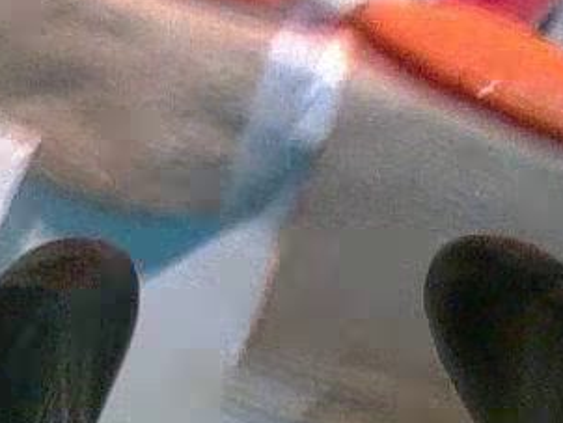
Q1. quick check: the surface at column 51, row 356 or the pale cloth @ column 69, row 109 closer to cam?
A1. surface at column 51, row 356

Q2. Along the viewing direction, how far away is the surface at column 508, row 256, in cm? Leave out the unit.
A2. 9.5

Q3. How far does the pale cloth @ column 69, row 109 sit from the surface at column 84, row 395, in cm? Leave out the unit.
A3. 28.7

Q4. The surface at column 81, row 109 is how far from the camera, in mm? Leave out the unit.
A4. 348

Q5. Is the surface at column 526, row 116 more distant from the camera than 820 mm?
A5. No

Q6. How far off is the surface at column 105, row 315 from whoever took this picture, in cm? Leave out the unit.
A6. 9.3

